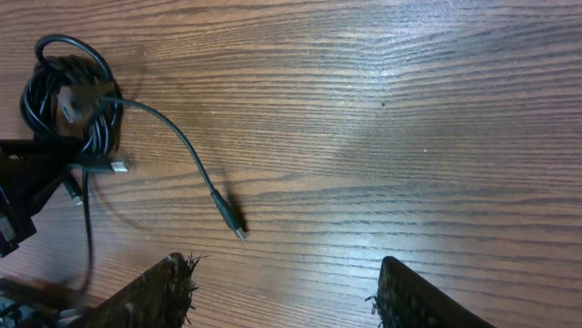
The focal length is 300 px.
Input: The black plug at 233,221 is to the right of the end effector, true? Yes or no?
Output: No
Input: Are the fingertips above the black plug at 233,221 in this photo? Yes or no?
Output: No
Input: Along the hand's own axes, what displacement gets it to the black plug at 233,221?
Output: Left: 47 mm, down: 78 mm, forward: 133 mm
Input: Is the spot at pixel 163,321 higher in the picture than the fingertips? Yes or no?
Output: No
